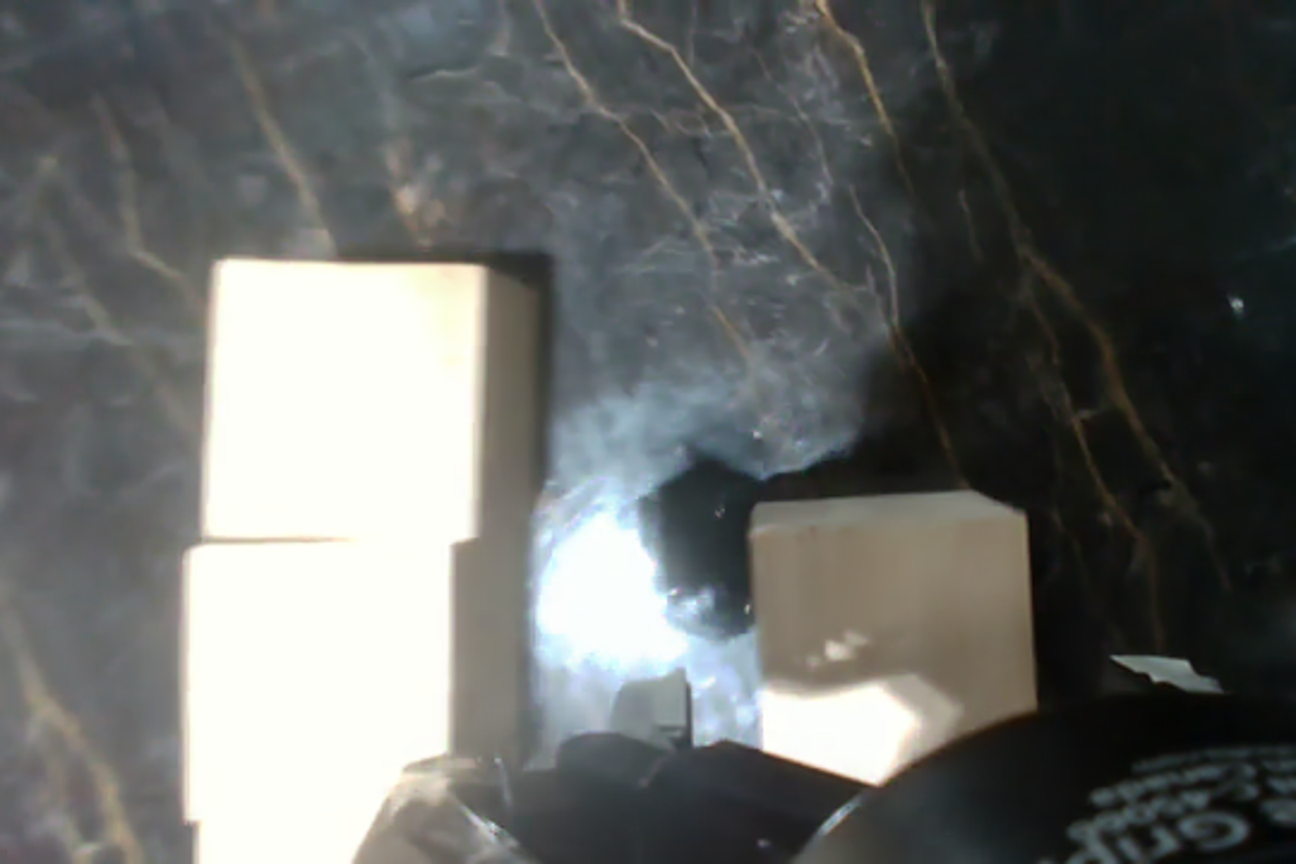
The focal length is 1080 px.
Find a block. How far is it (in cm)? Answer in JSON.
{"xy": [891, 596], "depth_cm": 23.1}
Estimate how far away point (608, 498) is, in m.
0.293
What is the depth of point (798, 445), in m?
0.290
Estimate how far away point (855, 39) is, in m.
0.289
